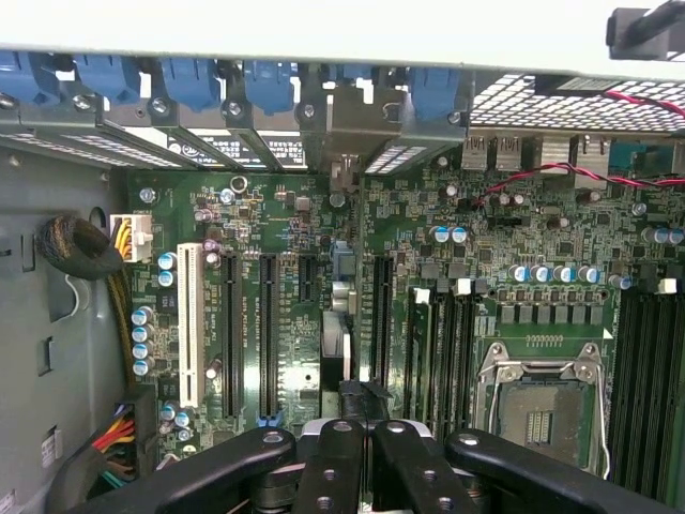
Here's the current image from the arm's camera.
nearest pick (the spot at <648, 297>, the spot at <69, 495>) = the spot at <69, 495>
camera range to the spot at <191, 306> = 22cm
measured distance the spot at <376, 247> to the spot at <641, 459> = 21cm
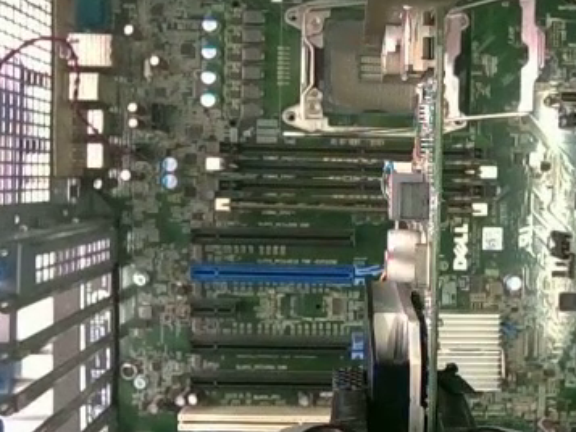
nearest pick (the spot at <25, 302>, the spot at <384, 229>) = the spot at <25, 302>
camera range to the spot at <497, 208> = 35cm
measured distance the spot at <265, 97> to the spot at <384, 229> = 10cm
